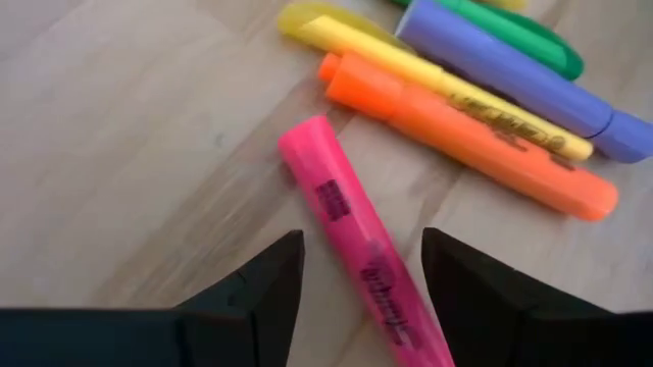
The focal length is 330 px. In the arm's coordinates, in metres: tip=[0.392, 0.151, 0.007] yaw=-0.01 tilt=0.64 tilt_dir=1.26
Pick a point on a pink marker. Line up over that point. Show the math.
Pink marker: at (311, 151)
Where the gripper would land: (359, 240)
Gap right in the picture ≈ -0.017 m
Gap up in the picture ≈ 0.027 m
Picture right, in the arm's axes = (cos(yaw), sin(yaw)) = (cos(-0.01), sin(-0.01)) = (1.000, -0.010)
Picture up, in the arm's axes = (-sin(yaw), cos(yaw)) = (0.010, 1.000)
Move = gap right × picture right + gap up × picture up = -0.017 × (1.000, -0.010) + 0.027 × (0.010, 1.000) = (-0.017, 0.027) m
Target = tip + move = (0.392, 0.151) + (-0.017, 0.027) = (0.375, 0.178) m
Distance to move = √((-0.017)² + 0.027²) = 0.032 m
Lined up to begin with (within 0.02 m)? 0.032 ≥ 0.02, so no
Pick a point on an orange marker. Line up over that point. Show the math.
Orange marker: at (365, 88)
Where the gripper would land: (359, 240)
Gap right in the picture ≈ 0.000 m
Gap up in the picture ≈ 0.051 m
Picture right, in the arm's axes = (cos(yaw), sin(yaw)) = (cos(-0.01), sin(-0.01)) = (1.000, -0.010)
Picture up, in the arm's axes = (-sin(yaw), cos(yaw)) = (0.010, 1.000)
Move = gap right × picture right + gap up × picture up = 0.000 × (1.000, -0.010) + 0.051 × (0.010, 1.000) = (0.001, 0.051) m
Target = tip + move = (0.392, 0.151) + (0.001, 0.051) = (0.393, 0.202) m
Distance to move = √(0.001² + 0.051²) = 0.051 m
Lined up to begin with (within 0.02 m)? 0.051 ≥ 0.02, so no
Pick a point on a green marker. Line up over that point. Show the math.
Green marker: at (511, 27)
Where the gripper would land: (359, 240)
Gap right in the picture ≈ 0.059 m
Gap up in the picture ≈ 0.082 m
Picture right, in the arm's axes = (cos(yaw), sin(yaw)) = (cos(-0.01), sin(-0.01)) = (1.000, -0.010)
Picture up, in the arm's axes = (-sin(yaw), cos(yaw)) = (0.010, 1.000)
Move = gap right × picture right + gap up × picture up = 0.059 × (1.000, -0.010) + 0.082 × (0.010, 1.000) = (0.060, 0.081) m
Target = tip + move = (0.392, 0.151) + (0.060, 0.081) = (0.452, 0.232) m
Distance to move = √(0.060² + 0.081²) = 0.101 m
Lined up to begin with (within 0.02 m)? 0.101 ≥ 0.02, so no
